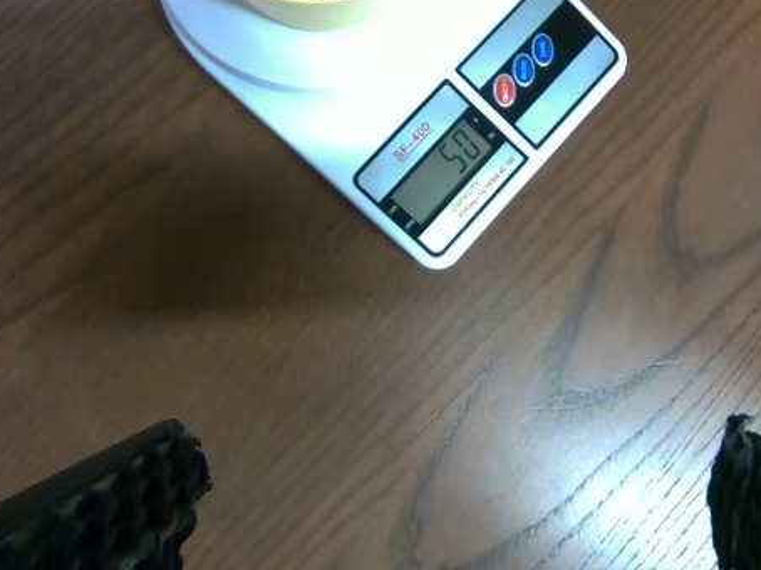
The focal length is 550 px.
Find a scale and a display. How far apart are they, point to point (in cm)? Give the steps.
Scale: pixel (426, 101), depth ≈ 26.0 cm
Display: pixel (448, 166), depth ≈ 26.1 cm
Difference across the image ≈ 3.3 cm
Depth difference = 26.1 − 26.0 = 0.1 cm
Total distance = √(difference across the image² + depth difference²) = √(3.3² + 0.1²) = 3.3 cm
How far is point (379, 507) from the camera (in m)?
0.262
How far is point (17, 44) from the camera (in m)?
0.268
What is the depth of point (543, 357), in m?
0.275
